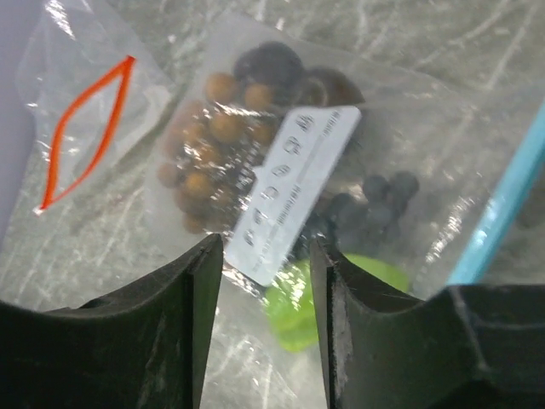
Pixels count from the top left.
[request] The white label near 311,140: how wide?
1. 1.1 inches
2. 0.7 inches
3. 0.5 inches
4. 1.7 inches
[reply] 4
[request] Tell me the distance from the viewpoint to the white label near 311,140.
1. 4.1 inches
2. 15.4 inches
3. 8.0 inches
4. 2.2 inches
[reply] 3
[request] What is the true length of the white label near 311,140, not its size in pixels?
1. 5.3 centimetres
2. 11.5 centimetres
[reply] 2
